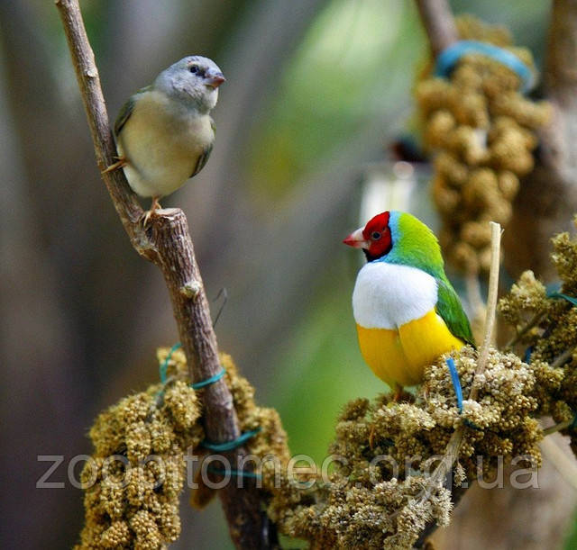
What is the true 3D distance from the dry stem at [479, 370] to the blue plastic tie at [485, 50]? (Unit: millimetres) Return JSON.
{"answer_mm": 288}

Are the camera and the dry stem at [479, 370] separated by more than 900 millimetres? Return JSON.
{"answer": false}

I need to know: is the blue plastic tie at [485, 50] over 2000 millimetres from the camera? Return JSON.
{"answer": false}

